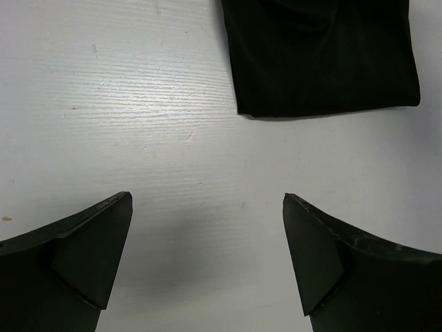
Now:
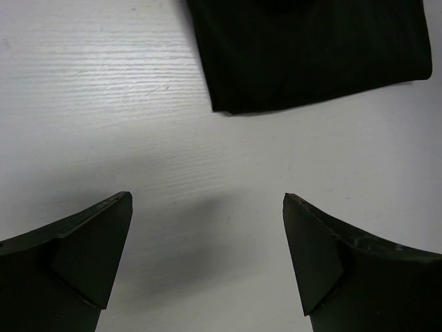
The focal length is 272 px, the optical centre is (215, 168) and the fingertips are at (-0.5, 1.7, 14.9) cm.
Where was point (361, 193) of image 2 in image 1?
[358, 198]
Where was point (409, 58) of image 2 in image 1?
[400, 86]
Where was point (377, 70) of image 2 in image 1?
[373, 94]
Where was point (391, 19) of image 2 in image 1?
[384, 54]
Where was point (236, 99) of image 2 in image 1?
[258, 104]
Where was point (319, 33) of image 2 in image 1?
[325, 60]
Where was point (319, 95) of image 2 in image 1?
[324, 109]
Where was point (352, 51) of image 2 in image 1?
[352, 76]
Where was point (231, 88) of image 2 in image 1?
[254, 96]
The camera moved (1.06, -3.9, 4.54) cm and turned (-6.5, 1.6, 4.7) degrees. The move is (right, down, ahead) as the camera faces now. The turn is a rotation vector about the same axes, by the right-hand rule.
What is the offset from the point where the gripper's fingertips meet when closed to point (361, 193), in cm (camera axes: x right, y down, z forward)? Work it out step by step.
In image 1: (358, 198)
Lens distortion: small
With the camera's turn undone = (358, 198) rotated by (6.5, -1.6, -4.7) degrees = (349, 156)
Disparity in y = 156 − 193 = -37 px
Pixels from centre = 156 − 168 = -12 px
Depth = (focal length × move down − pixels from centre × move ahead) ÷ disparity = (272 × (-3.9) − (-12) × 4.54) ÷ (-37) = (-1060.8 − (-54.48)) ÷ (-37) = -1006.32 ÷ (-37) = 27.2 cm
Right of the camera = (x − centre x) × depth ÷ focal length = (361 − 215) × 27.2 ÷ 272 = 14.6 cm
Down from the camera = (y − centre y) × depth ÷ focal length = (193 − 168) × 27.2 ÷ 272 = 2.5 cm
From the fingertips = (right, down, depth) − fingertips = (14.6, 2.5, 27.2) − (-0.5, 1.7, 14.9) = (15.1, 0.8, 12.3) cm
Is that point where the fingertips would close? no
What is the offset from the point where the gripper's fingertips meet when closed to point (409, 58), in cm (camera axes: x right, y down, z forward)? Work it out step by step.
In image 1: (400, 86)
Lens distortion: small
With the camera's turn undone = (400, 86) rotated by (6.5, -1.6, -4.7) degrees = (388, 38)
Disparity in x = 388 − 409 = -21 px
Pixels from centre = 388 − 215 = 173 px
Depth = (focal length × move right − pixels from centre × move ahead) ÷ disparity = (272 × 1.06 − 173 × 4.54) ÷ (-21) = (288.32 − 785.42) ÷ (-21) = -497.1 ÷ (-21) = 23.7 cm
Right of the camera ≈ 17.1 cm
Down from the camera ≈ -9.7 cm
From the fingertips = (right, down, depth) − fingertips = (17.1, -9.7, 23.7) − (-0.5, 1.7, 14.9) = (17.6, -11.4, 8.8) cm
Is that point where the fingertips would close? no
